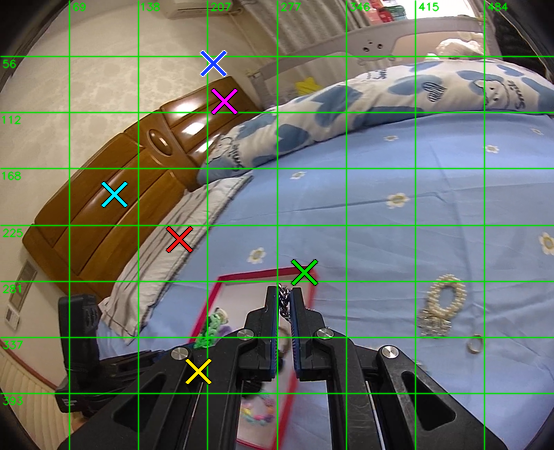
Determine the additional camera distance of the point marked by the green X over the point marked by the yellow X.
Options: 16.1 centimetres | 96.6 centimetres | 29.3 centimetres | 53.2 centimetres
29.3 centimetres
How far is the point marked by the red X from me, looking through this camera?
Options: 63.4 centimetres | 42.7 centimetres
63.4 centimetres
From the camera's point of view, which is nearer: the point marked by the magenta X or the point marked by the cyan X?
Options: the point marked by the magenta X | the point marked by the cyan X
the point marked by the cyan X
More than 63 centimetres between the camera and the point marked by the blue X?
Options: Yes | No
Yes
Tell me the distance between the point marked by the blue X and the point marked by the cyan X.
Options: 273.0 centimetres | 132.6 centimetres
132.6 centimetres
